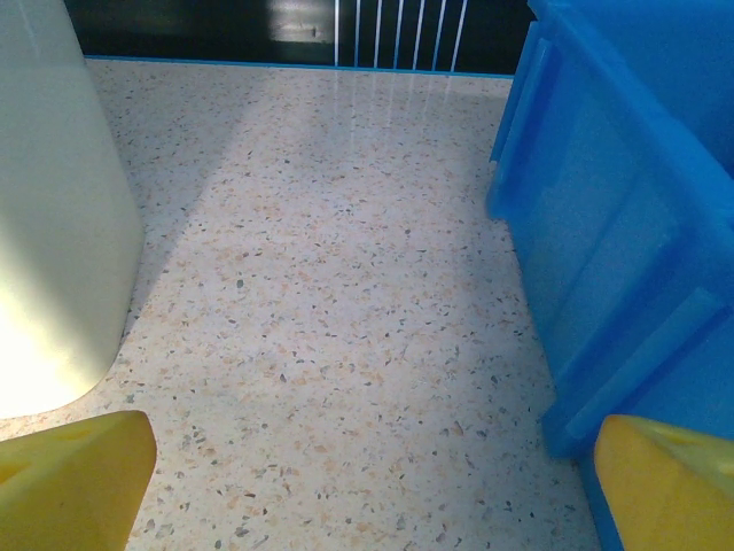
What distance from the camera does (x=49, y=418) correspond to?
170 millimetres

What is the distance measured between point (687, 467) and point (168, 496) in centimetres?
15.4

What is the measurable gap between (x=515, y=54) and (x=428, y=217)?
0.262 meters

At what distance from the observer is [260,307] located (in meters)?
0.211

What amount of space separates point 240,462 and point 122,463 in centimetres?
8.6

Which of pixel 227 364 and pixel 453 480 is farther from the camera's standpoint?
pixel 227 364

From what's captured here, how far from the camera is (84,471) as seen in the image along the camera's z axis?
2.88 inches

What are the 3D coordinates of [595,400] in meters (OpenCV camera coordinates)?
(0.072, 0.039, 0.139)

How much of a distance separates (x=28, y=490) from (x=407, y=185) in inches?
9.72

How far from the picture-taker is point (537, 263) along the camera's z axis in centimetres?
21.1

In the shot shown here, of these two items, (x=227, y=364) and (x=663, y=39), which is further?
(x=663, y=39)

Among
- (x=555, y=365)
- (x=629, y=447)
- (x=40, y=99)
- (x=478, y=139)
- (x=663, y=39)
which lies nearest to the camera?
(x=629, y=447)

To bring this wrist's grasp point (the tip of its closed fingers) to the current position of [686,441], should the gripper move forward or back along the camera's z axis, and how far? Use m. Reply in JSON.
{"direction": "back", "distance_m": 0.017}

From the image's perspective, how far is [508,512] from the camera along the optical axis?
6.18 inches

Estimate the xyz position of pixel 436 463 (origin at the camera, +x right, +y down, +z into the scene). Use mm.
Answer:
(26, 71, 167)

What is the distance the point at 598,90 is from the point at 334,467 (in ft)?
0.529

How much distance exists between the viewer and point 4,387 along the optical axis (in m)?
0.157

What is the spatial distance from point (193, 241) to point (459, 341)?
14.7 centimetres

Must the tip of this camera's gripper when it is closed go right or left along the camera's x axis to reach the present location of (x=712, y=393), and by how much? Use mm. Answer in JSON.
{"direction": "right", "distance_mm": 79}

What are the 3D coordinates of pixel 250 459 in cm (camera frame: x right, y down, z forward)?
(-4.3, 6.8, 16.4)

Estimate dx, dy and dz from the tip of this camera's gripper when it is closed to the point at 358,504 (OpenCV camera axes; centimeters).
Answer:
(-0.4, 4.6, 6.3)

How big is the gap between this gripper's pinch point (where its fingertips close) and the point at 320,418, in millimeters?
88

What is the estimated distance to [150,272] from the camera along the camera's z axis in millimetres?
221

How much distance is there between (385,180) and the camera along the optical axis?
283 mm

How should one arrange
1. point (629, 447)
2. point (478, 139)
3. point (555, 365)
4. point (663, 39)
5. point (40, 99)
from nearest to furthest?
point (629, 447) < point (40, 99) < point (555, 365) < point (663, 39) < point (478, 139)

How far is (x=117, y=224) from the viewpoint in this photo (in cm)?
20.1

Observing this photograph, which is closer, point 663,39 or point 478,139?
point 663,39
